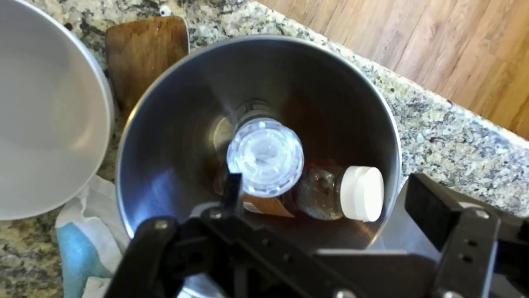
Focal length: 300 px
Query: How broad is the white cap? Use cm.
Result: 3.4 cm
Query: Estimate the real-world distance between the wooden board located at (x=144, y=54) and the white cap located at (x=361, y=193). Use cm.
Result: 22.2 cm
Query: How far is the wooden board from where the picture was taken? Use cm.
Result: 27.5 cm
